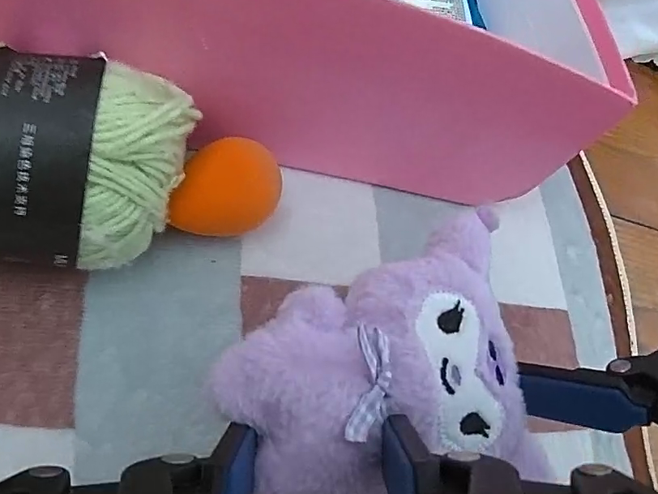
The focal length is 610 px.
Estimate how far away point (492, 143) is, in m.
0.26
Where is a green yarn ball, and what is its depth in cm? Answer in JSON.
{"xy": [146, 117], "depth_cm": 18.3}
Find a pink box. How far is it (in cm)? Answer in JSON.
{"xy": [218, 11], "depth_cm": 19.1}
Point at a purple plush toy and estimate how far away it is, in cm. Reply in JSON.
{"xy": [416, 341], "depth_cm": 16.6}
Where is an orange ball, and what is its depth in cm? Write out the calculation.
Position in the image: (231, 186)
Endpoints: (206, 235), (252, 140)
Apparent size = sqrt((252 - 206)**2 + (235 - 140)**2) = 106 px
Real size ~ 4.2 cm
Depth = focal length * real size / apparent size = 610 * 4.2 / 106 = 24.2 cm
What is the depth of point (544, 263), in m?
0.33
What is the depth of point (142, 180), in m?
0.19
